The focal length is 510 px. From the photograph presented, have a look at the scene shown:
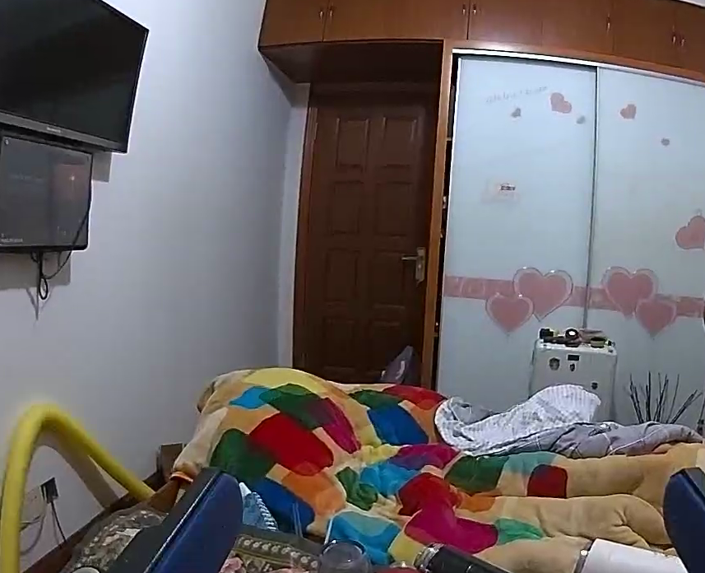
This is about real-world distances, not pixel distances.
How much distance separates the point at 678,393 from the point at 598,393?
59.7 centimetres

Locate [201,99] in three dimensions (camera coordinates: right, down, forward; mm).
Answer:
(-700, -833, 2100)

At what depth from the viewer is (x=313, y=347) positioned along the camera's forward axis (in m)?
3.208

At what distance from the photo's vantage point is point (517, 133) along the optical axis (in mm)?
2277

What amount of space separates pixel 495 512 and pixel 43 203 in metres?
1.339

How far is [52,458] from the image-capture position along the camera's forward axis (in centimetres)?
129.5

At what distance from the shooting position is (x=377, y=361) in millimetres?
3091

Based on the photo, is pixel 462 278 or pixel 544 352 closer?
pixel 544 352

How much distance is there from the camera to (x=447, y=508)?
0.839m

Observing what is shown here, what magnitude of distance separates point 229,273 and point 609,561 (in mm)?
2333

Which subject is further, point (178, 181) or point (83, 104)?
point (178, 181)

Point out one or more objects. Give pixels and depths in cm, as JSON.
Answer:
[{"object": "smaller screen", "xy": [35, 196], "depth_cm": 115.9}]

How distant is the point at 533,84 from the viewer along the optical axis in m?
2.245

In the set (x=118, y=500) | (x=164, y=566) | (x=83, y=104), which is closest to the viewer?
(x=164, y=566)

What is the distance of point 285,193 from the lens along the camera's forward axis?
10.464 feet

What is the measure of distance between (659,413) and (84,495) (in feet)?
8.243

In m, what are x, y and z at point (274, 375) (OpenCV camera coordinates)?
(-0.206, 0.223, 1.287)

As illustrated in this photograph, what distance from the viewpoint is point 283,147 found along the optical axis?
3.091 meters
